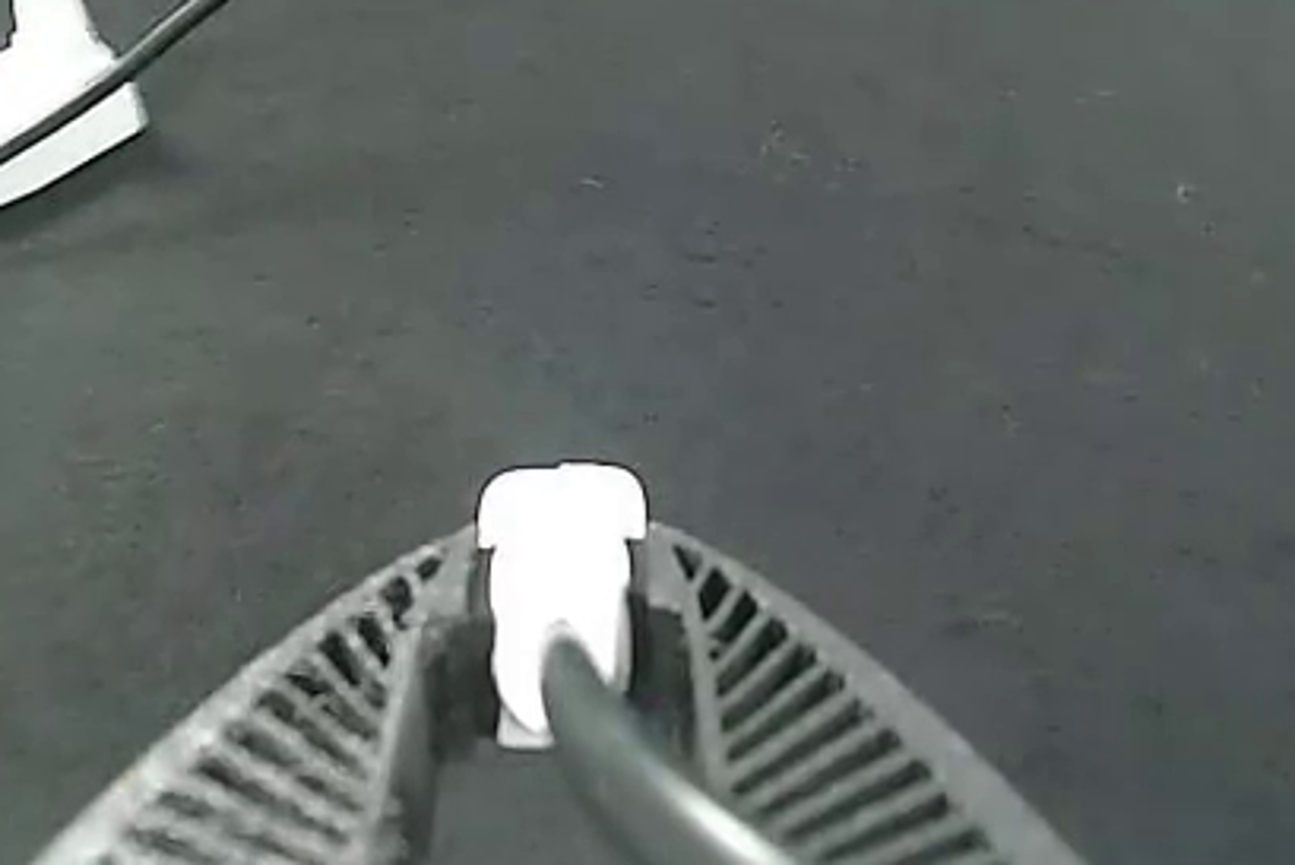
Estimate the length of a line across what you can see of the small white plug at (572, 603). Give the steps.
True size: about 1.2 cm
Edge pixels: (490, 612), (629, 597)
Size in pixels = sqrt((629 - 490)^2 + (612 - 597)^2) = 140 px
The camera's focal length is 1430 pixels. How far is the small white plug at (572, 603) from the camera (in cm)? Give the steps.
Distance from the camera = focal length * true size / size in pixels = 1430 * 1.2 / 140 = 12.3 cm
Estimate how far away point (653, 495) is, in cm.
28.8
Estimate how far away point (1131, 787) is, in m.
0.25
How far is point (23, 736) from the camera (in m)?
0.26
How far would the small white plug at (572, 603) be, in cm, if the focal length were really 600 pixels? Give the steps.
Distance from the camera = focal length * true size / size in pixels = 600 * 1.2 / 140 = 5.1 cm
